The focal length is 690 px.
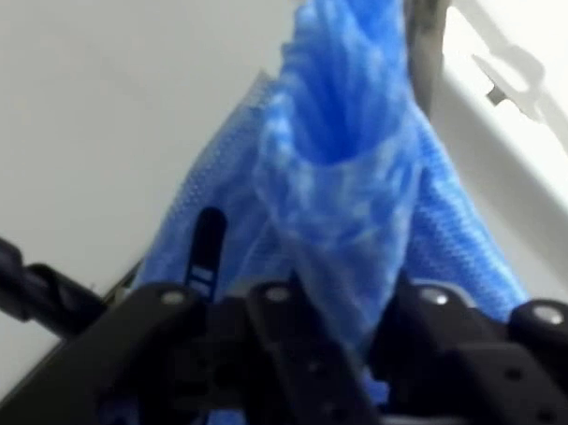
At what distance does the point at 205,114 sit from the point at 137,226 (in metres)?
0.054

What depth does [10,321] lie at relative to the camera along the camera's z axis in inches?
10.91

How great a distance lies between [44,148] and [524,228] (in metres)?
0.204

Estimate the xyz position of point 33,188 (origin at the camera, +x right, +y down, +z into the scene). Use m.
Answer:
(-0.100, -0.010, 0.263)

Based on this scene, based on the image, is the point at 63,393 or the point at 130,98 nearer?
the point at 63,393

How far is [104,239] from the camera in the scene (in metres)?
0.275

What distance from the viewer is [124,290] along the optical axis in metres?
0.280

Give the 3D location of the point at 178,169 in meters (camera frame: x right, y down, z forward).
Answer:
(-0.043, -0.017, 0.272)

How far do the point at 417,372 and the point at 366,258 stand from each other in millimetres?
21

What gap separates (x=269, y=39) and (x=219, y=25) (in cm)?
2.0

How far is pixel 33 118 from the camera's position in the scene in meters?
0.256

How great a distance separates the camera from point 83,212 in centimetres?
27.0

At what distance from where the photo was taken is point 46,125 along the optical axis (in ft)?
0.844

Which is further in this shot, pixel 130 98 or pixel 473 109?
pixel 473 109

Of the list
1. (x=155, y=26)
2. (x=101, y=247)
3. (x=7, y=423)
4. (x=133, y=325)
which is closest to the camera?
(x=7, y=423)

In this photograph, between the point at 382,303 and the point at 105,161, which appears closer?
the point at 382,303

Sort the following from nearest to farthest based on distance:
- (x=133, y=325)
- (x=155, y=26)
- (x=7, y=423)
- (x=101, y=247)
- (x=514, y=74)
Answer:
(x=7, y=423)
(x=133, y=325)
(x=155, y=26)
(x=101, y=247)
(x=514, y=74)

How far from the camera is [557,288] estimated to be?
321mm

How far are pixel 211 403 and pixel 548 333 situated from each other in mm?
58

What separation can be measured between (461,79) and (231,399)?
201 mm

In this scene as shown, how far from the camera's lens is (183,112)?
265 mm

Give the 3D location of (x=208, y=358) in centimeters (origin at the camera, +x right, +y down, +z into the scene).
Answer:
(-1.2, 2.4, 11.1)

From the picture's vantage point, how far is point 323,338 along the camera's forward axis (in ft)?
0.360
